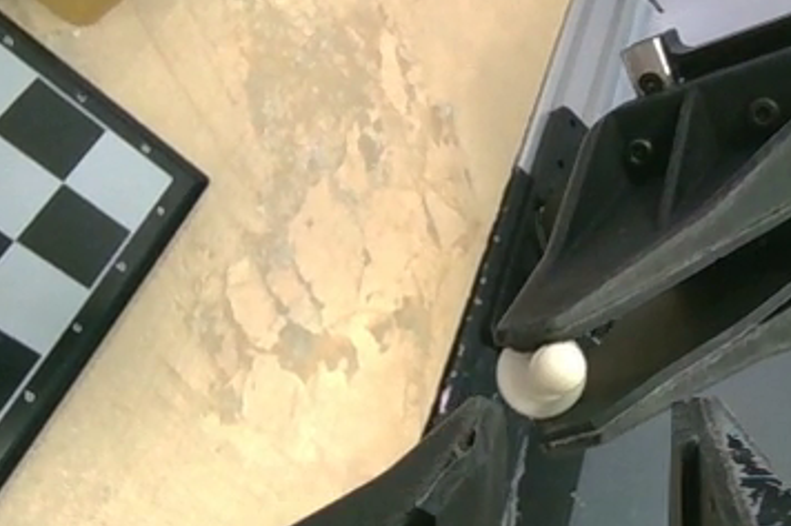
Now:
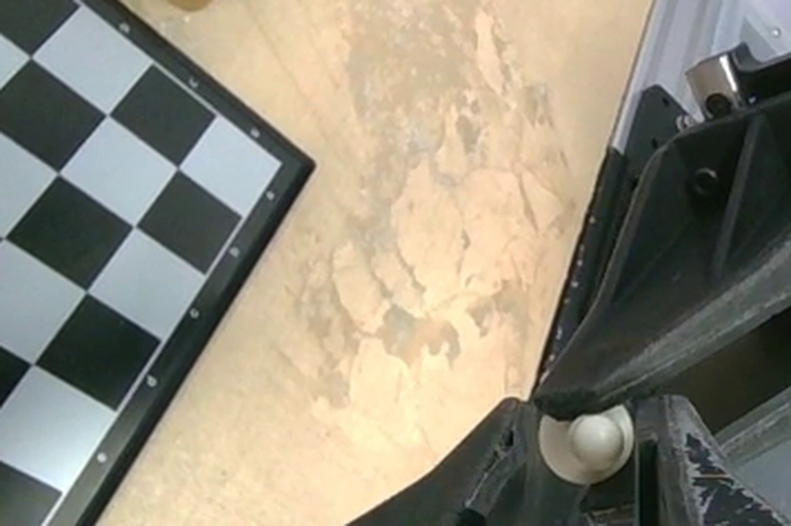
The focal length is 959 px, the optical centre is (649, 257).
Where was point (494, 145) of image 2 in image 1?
[397, 163]
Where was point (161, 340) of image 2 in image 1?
[40, 355]
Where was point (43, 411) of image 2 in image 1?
out of view
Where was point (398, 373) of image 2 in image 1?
[294, 389]
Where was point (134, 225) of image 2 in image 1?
[14, 238]
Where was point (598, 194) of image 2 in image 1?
[503, 213]
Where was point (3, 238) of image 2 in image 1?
out of view
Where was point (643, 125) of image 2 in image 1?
[550, 145]
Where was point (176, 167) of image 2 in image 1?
[61, 181]
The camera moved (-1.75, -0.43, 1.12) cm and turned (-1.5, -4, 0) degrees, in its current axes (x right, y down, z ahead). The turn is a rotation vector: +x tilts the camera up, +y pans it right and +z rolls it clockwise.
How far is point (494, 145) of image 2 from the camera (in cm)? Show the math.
Match in image 1: (397, 163)
Lens distortion: small
Without the rotation = (397, 163) rotated by (1.5, 4, 0) degrees = (467, 139)
Disparity in x = 467 - 494 = -27 px
Pixels from centre = 467 - 649 = -182 px
Depth = (focal length * move right - pixels from centre * move ahead) / disparity = (959 * (-1.75) - (-182) * 1.12) / (-27) = (-1678.25 - (-203.84)) / (-27) = -1474.41 / (-27) = 54.6 cm
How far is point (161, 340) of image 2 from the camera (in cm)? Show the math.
Match in image 1: (40, 355)
Lens distortion: small
Without the rotation = (40, 355) rotated by (1.5, 4, 0) degrees = (131, 326)
Disparity in x = 131 - 161 = -30 px
Pixels from centre = 131 - 649 = -518 px
Depth = (focal length * move right - pixels from centre * move ahead) / disparity = (959 * (-1.75) - (-518) * 1.12) / (-30) = (-1678.25 - (-580.16)) / (-30) = -1098.09 / (-30) = 36.6 cm
